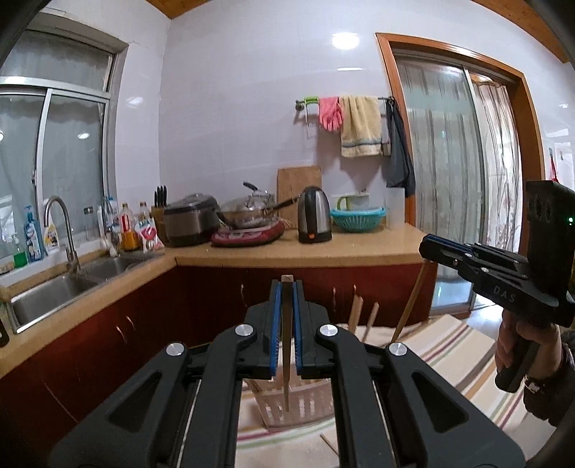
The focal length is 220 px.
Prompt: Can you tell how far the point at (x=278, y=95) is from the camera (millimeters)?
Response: 1199 mm

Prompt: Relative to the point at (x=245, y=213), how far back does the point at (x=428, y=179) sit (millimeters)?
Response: 363 mm

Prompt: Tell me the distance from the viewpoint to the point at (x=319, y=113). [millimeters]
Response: 1152 mm

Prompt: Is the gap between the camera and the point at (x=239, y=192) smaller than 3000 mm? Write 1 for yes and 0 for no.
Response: 1

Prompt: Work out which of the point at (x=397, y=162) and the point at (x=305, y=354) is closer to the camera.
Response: the point at (x=305, y=354)

